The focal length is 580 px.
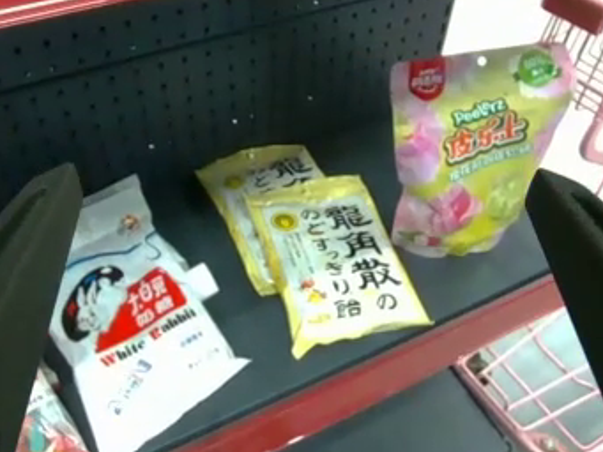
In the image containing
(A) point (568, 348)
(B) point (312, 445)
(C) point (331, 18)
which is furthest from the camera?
(A) point (568, 348)

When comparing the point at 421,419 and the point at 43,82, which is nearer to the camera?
the point at 43,82

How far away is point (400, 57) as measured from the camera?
2.307 feet

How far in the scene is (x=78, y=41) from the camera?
50.8 cm

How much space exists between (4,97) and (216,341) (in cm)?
29.0

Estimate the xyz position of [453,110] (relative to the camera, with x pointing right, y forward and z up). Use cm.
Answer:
(13.3, 51.4, 10.1)

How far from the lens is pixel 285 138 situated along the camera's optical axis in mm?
696

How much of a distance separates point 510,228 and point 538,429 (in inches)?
18.89

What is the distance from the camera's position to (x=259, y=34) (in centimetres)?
59.3

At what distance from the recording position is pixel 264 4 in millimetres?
575

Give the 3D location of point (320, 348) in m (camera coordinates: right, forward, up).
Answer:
(0.017, 0.522, -0.110)

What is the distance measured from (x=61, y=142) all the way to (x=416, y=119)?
0.34 m

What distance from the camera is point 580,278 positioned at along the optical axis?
116 mm

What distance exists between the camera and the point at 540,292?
606 millimetres

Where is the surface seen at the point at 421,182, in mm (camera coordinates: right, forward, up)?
(110, 541, 39)

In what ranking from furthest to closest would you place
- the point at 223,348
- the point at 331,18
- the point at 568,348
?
the point at 568,348 > the point at 331,18 > the point at 223,348

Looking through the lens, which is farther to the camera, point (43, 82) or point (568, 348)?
point (568, 348)

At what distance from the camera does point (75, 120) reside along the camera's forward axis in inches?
21.71

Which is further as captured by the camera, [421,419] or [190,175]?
[421,419]

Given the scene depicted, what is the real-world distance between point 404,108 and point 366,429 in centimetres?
55.3

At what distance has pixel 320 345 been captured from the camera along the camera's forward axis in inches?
20.57

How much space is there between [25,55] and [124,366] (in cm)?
28.3

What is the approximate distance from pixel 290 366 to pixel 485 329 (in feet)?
0.68
